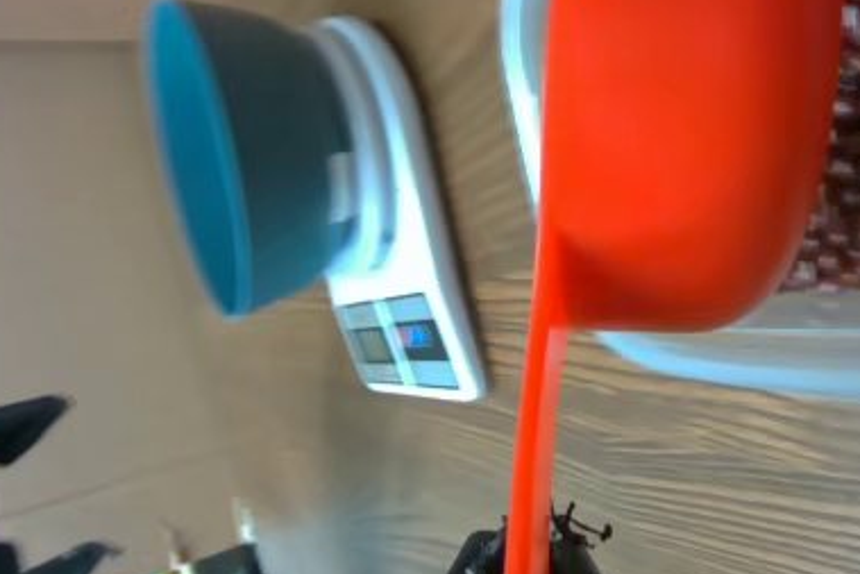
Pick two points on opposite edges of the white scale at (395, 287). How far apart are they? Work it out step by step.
True size ≈ 21.0 cm
Opposite edges: (331, 20), (421, 395)
Size in the image = √((421 − 331)² + (395 − 20)²) = 386 px
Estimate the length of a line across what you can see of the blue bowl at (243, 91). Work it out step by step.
True size ≈ 13.5 cm
Opposite edges: (218, 8), (295, 288)
Size in the image = √((295 − 218)² + (288 − 8)²) = 290 px
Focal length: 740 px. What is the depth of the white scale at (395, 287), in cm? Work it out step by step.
Distance = focal length × true size / size in the image = 740 × 21.0 / 386 = 40.3 cm
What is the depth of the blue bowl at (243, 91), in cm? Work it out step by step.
Distance = focal length × true size / size in the image = 740 × 13.5 / 290 = 34.4 cm
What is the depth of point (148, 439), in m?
1.076
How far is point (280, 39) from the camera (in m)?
0.351
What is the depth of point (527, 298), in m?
0.341
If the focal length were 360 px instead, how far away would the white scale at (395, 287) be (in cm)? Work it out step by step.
Distance = focal length × true size / size in the image = 360 × 21.0 / 386 = 19.6 cm
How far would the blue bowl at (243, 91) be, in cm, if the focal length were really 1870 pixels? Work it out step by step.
Distance = focal length × true size / size in the image = 1870 × 13.5 / 290 = 87.1 cm
